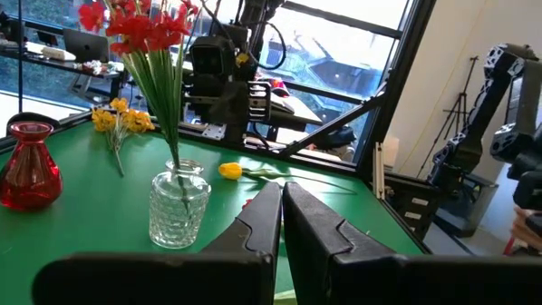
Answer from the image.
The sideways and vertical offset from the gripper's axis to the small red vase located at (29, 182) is 11.3 inches left and 4.3 inches down.
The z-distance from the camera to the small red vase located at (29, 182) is 14.0 inches.
